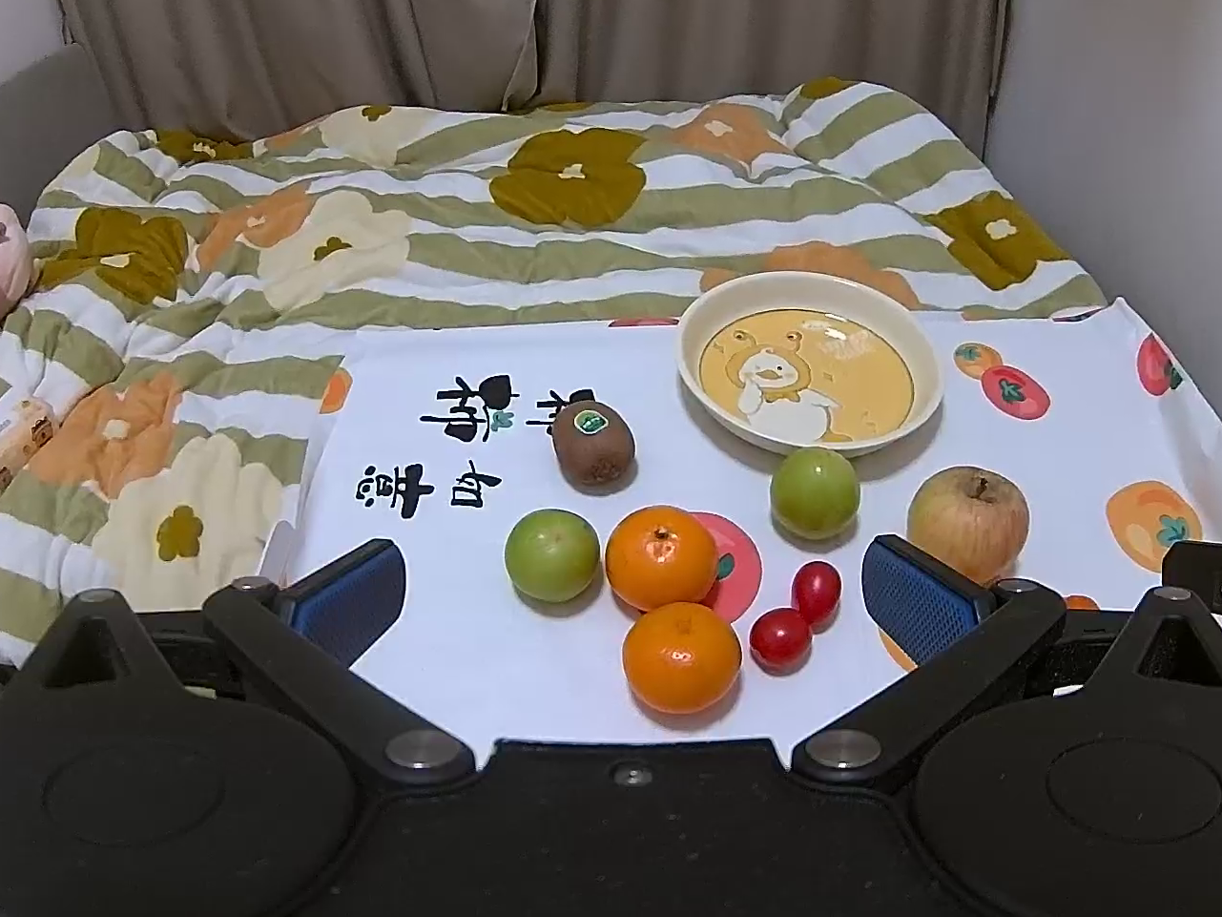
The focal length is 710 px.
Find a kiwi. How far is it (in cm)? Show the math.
Position in the image: (592, 437)
Opposite edges: (581, 401), (605, 484)
Size in pixels = sqrt((605 - 581)**2 + (484 - 401)**2) = 86 px
Real size ~ 5.7 cm
Distance from the camera = focal length * real size / size in pixels = 710 * 5.7 / 86 = 47.1 cm
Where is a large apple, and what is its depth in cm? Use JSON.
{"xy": [968, 514], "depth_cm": 35.6}
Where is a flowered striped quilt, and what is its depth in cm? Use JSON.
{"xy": [211, 278], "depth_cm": 98.3}
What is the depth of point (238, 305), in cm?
93.9
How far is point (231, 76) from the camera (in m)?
1.36
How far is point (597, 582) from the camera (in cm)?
40.4
